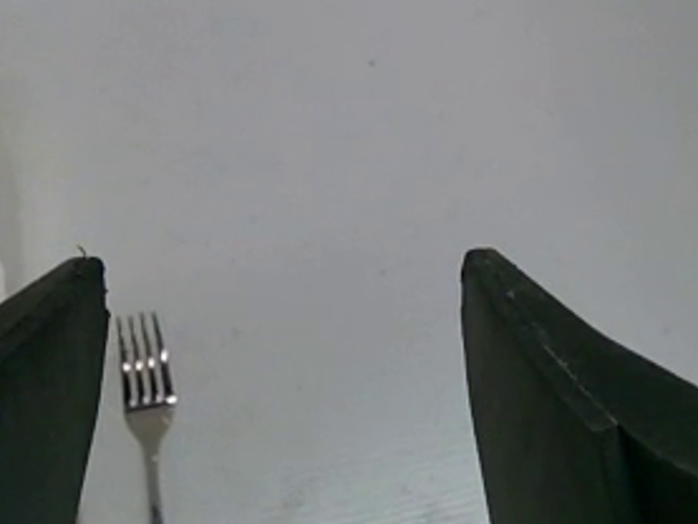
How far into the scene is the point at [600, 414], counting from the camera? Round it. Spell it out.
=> nine centimetres
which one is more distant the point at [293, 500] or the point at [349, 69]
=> the point at [349, 69]
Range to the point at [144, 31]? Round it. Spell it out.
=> sixty-five centimetres
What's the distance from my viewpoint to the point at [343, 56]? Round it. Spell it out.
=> sixty-four centimetres
